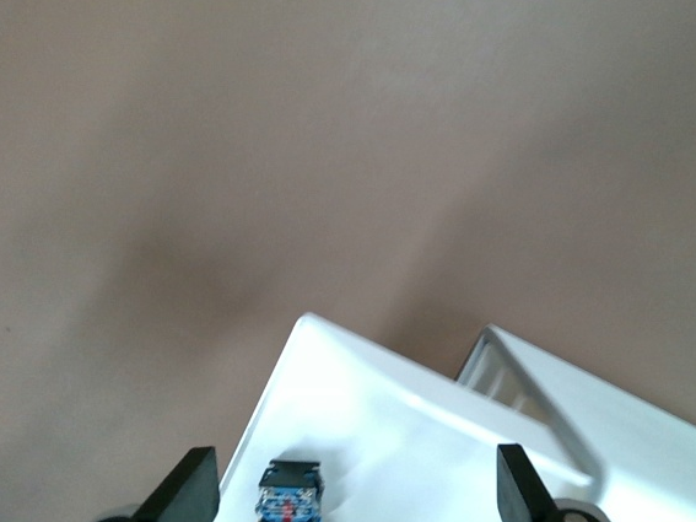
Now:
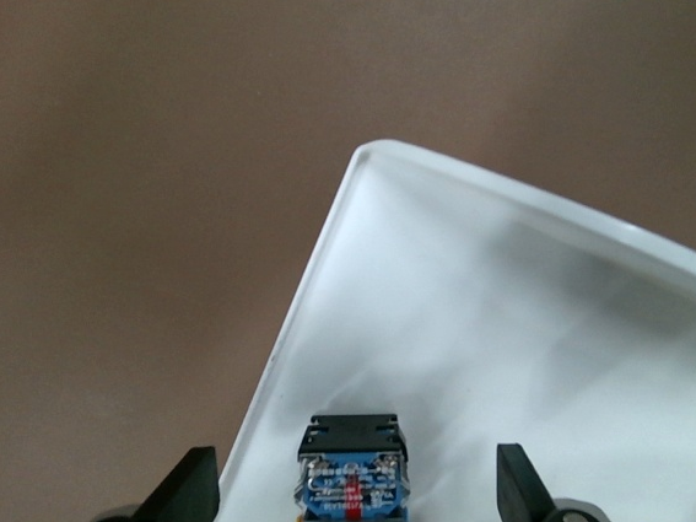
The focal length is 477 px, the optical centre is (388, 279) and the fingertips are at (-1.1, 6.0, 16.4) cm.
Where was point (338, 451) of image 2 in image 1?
[280, 486]
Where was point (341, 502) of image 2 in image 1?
[280, 514]
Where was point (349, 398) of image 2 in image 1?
[293, 450]
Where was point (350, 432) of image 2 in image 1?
[289, 475]
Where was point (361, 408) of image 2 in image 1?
[299, 457]
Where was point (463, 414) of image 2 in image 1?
[359, 464]
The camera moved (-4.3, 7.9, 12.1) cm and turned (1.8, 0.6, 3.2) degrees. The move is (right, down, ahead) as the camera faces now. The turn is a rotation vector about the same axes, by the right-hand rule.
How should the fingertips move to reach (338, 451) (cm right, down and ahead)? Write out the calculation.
In image 1: (280, 486)
Lens distortion: small
With the camera's turn undone = (280, 486) rotated by (-1.8, -0.6, -3.2) degrees = (285, 511)
Parallax in y = 511 - 451 = 60 px
Pixels from centre = 511 - 279 = 232 px
Depth = (focal length * move down - pixels from centre * move ahead) / parallax = (477 * 7.9 - 232 * 12.1) / 60 = (3768.3 - 2807.2) / 60 = 961.1 / 60 = 16.0 cm
Right of the camera = (x - centre x) * depth / focal length = (338 - 388) * 16.0 / 477 = -1.7 cm
Down from the camera = (y - centre y) * depth / focal length = (451 - 279) * 16.0 / 477 = 5.8 cm
Offset = (right, down, depth) - fingertips = (-1.7, 5.8, 16.0) - (-1.1, 6.0, 16.4) = (-0.6, -0.2, -0.4) cm
Is that point where the fingertips would close? yes
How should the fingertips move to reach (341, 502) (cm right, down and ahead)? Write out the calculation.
In image 1: (280, 514)
Lens distortion: small
With the camera's turn undone = (280, 514) rotated by (-1.8, -0.6, -3.2) degrees = (287, 539)
Parallax in x = 287 - 341 = -54 px
Pixels from centre = 287 - 388 = -101 px
Depth = (focal length * move right - pixels from centre * move ahead) / parallax = (477 * (-4.3) - (-101) * 12.1) / (-54) = (-2051.1 - (-1222.1)) / (-54) = -829 / (-54) = 15.4 cm
Right of the camera = (x - centre x) * depth / focal length = (341 - 388) * 15.4 / 477 = -1.5 cm
Down from the camera = (y - centre y) * depth / focal length = (502 - 279) * 15.4 / 477 = 7.2 cm
Offset = (right, down, depth) - fingertips = (-1.5, 7.2, 15.4) - (-1.1, 6.0, 16.4) = (-0.4, 1.2, -1.0) cm
Is that point where the fingertips would close? maybe
